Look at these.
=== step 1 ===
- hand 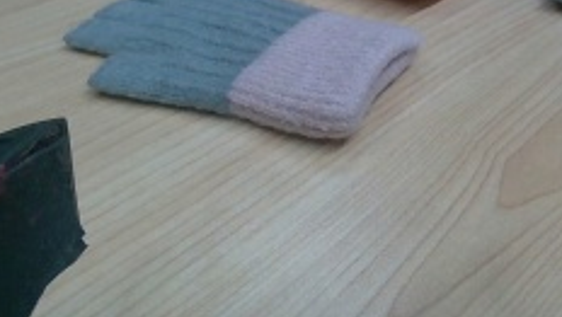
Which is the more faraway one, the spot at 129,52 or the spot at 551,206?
the spot at 129,52
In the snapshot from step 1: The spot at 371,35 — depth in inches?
9.0 inches
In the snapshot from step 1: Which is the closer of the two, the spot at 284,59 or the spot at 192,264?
the spot at 192,264
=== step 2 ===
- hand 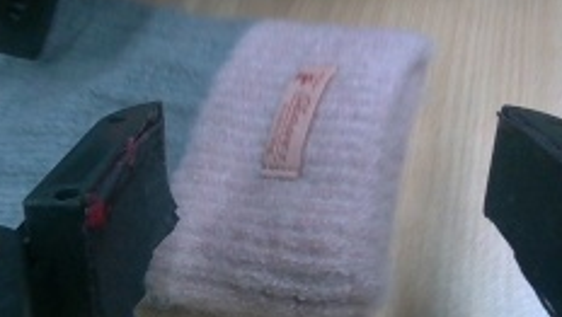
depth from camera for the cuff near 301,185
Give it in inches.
5.1 inches
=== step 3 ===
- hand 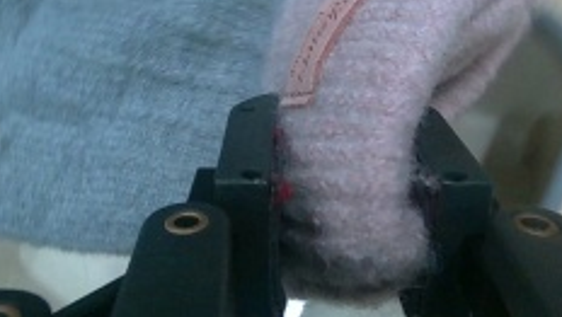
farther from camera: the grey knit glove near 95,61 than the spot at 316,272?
yes
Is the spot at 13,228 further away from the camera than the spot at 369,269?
yes
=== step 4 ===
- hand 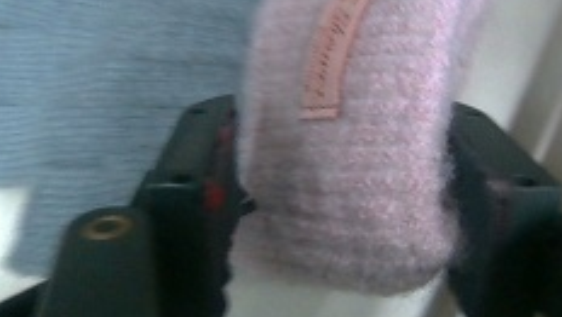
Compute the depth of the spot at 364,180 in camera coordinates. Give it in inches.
3.5 inches
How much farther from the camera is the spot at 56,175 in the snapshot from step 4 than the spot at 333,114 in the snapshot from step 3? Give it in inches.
2.4 inches
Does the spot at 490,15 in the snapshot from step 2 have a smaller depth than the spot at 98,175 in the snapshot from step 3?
no
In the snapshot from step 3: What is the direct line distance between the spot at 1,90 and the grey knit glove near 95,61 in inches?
1.1 inches
